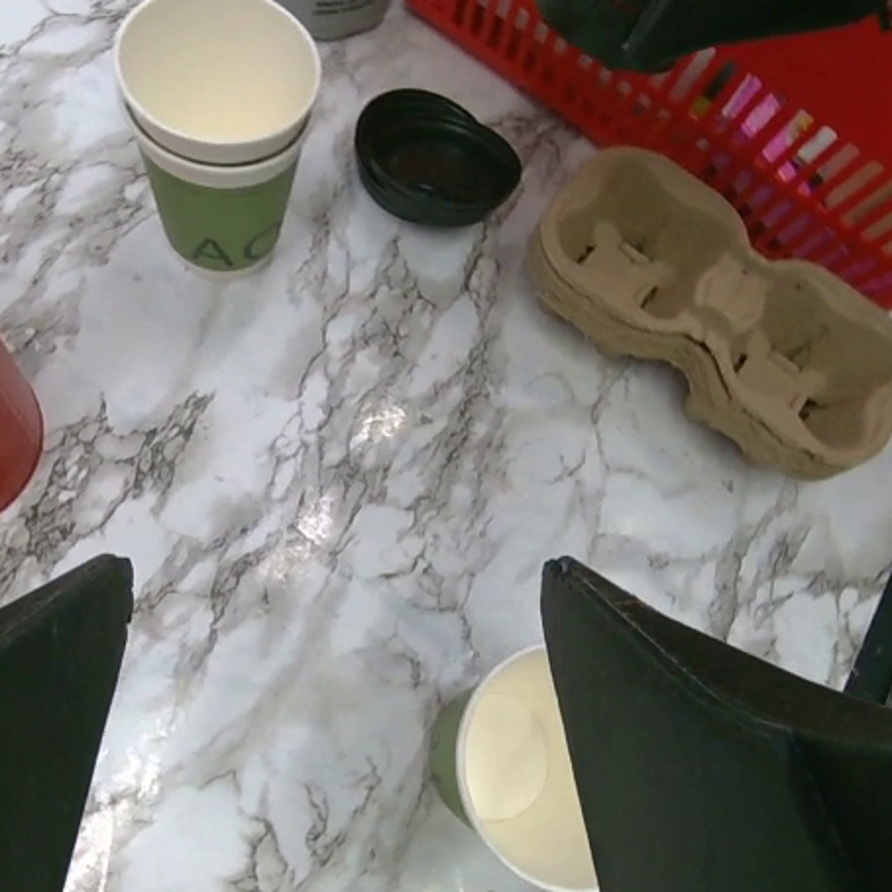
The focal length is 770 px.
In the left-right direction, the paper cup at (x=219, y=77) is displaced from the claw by 5.8 cm left.
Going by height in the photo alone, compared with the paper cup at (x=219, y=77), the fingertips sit lower.
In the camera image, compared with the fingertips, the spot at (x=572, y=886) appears lower.
